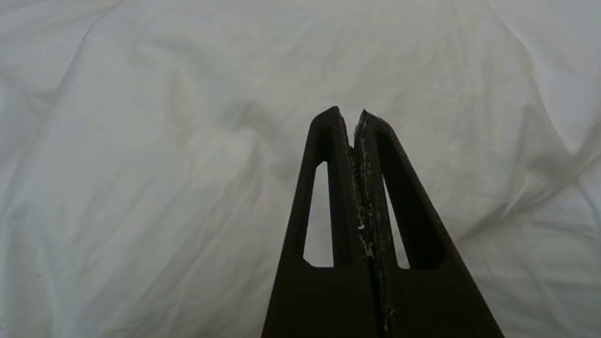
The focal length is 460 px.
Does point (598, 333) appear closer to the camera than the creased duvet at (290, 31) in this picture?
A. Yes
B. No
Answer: B. No
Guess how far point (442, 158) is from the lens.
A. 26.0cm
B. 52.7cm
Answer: A. 26.0cm
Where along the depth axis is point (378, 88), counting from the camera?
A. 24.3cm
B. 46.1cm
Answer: A. 24.3cm
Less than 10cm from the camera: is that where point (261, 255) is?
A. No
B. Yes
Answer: A. No
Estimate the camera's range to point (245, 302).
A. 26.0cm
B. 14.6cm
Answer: A. 26.0cm
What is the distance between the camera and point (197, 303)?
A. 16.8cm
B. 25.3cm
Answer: B. 25.3cm
